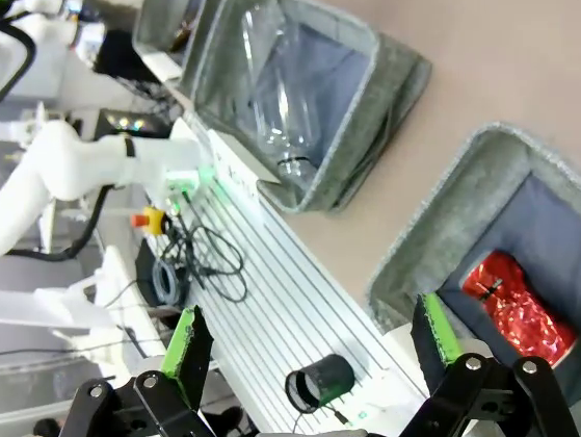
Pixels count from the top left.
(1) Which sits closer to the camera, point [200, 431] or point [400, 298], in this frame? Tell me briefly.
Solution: The closer one is point [200, 431].
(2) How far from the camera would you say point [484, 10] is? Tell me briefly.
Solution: I'd estimate 33.0 cm.
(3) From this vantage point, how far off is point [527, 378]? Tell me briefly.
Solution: 8.6 cm, roughly.
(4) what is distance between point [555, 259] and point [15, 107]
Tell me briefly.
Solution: I get 587.2 cm.
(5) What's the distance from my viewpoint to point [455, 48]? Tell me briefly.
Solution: The depth is 36.0 cm.
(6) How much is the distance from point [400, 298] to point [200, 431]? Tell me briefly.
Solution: Approximately 34.6 cm.
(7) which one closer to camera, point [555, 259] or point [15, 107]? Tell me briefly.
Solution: Point [555, 259] is closer.
